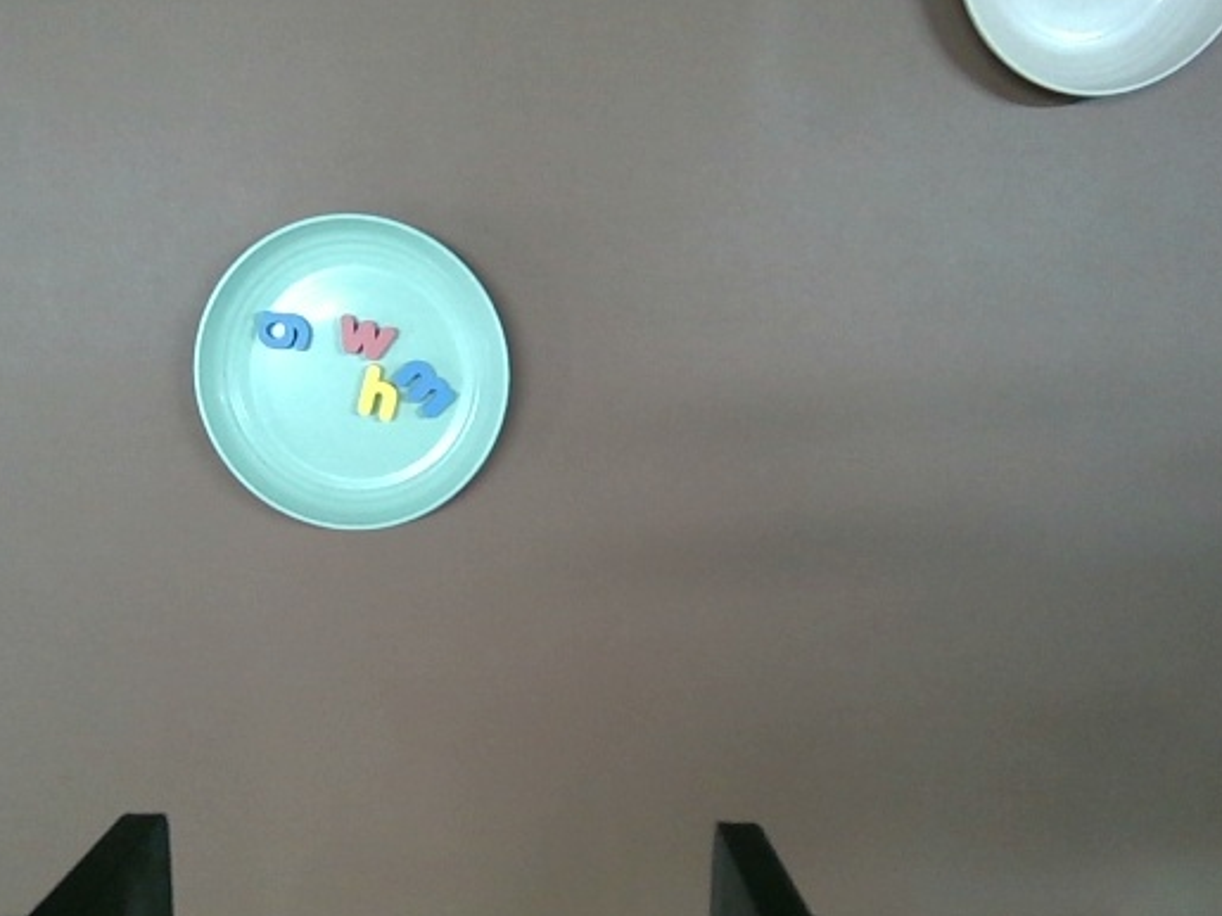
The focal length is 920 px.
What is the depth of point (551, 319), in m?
0.61
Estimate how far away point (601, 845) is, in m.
0.70
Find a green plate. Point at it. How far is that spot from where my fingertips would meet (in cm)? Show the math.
Where the fingertips would meet: pixel (443, 868), depth ~ 16.4 cm
Green plate: pixel (347, 357), depth ~ 60.4 cm
Ahead = object depth - fingertip depth = 60.4 - 16.4 = 44.0 cm
Right of the fingertips ~ -9.0 cm
Down from the fingertips ~ -16.9 cm
Straight-line distance = sqrt(ahead**2 + right**2 + down**2) = sqrt(44.0**2 + (-9.0)**2 + (-16.9)**2) = 48.0 cm
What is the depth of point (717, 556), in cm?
65.5
